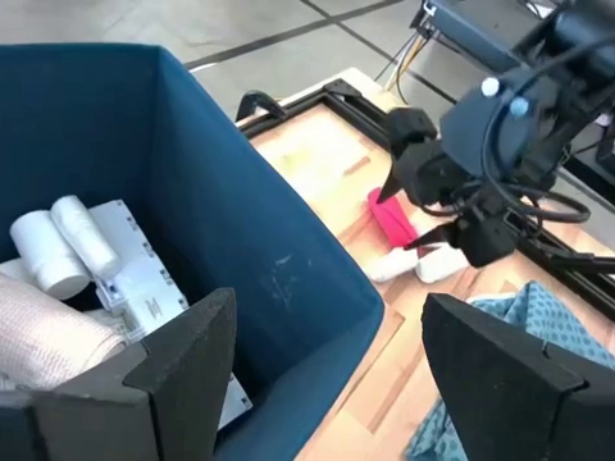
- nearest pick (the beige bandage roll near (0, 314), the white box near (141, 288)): The beige bandage roll
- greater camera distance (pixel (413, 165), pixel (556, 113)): Pixel (413, 165)
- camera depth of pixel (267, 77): 236.1 cm
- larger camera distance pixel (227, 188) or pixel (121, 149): Pixel (121, 149)
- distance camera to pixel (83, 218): 36.4 cm
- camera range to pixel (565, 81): 31.8 cm
